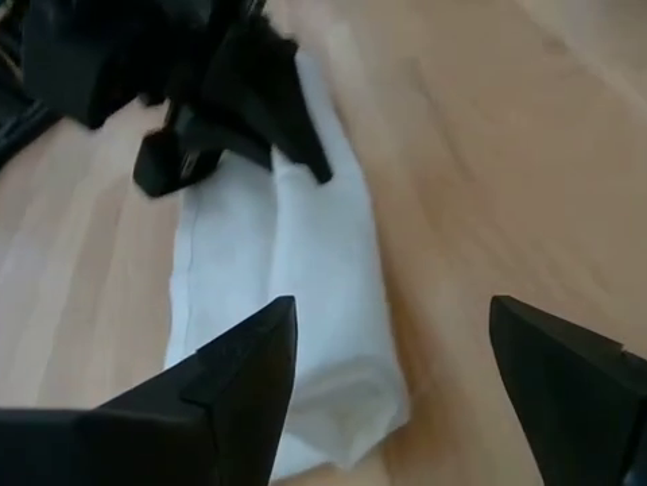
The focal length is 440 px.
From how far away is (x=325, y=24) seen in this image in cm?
37.5

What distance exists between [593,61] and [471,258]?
0.118 m

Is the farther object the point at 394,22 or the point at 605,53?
the point at 394,22

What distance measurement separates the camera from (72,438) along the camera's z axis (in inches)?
1.44

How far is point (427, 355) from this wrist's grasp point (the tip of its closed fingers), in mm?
70

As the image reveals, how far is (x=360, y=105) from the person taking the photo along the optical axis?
0.933ft

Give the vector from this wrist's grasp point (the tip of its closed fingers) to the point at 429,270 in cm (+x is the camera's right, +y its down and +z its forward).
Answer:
(2.9, -0.8, 8.2)

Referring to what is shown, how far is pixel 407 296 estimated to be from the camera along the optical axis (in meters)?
0.189

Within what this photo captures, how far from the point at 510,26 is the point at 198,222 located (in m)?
0.232

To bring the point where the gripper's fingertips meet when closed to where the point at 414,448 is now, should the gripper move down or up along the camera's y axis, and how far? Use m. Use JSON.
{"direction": "down", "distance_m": 0.054}

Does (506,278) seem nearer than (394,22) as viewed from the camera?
Yes

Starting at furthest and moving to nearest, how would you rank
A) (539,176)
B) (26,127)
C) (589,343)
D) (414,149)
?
(26,127) > (414,149) > (539,176) > (589,343)

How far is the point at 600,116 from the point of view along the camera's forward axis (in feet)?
0.606

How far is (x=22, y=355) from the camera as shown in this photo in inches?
13.49

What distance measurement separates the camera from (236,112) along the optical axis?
0.241 metres

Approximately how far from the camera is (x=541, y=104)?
20.6 cm

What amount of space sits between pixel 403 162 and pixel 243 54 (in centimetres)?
10.0

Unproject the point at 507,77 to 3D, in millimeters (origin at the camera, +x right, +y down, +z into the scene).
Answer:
(99, -88, 228)

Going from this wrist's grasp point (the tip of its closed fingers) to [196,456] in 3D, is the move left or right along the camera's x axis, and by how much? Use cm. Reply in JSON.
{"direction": "left", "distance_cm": 3.4}

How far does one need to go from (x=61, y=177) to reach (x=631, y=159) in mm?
552

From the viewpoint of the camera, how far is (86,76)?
198 millimetres

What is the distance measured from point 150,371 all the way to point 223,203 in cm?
11.6

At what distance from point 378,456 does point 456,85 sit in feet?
0.648

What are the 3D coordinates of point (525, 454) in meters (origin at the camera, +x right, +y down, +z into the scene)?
(0.065, 0.068, 0.134)

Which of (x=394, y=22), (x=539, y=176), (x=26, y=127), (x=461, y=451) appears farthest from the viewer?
(x=26, y=127)

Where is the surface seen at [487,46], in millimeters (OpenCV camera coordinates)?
(96, -115, 249)

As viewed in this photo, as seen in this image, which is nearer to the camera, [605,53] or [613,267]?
[613,267]
